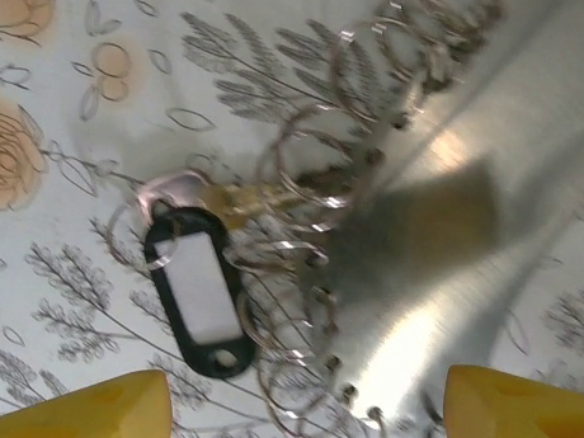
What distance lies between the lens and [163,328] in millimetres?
135

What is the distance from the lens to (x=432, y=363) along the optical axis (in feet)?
0.423

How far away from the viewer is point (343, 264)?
0.407 ft

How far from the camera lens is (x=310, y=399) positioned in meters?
0.136

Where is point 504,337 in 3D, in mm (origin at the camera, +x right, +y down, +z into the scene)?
(54, 30, 125)

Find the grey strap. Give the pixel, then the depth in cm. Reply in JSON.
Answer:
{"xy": [502, 141], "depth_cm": 11.2}

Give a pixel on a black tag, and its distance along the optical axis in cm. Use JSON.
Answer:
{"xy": [197, 288], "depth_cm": 12.7}

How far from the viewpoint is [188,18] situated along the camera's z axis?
11.2cm

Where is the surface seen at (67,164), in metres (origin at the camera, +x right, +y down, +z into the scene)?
(-0.056, -0.014, 0.125)

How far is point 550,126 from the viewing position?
4.33 inches

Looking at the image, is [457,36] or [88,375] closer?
[457,36]

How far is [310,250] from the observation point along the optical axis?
4.88 inches

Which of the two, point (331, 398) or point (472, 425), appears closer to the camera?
point (472, 425)

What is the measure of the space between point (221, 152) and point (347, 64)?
0.036 meters

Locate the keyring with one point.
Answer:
(318,198)

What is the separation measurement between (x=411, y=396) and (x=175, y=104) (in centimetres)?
9.6

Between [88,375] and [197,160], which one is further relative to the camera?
[88,375]

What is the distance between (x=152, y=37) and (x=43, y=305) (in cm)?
7.8

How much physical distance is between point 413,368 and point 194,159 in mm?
78

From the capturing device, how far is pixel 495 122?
111 millimetres
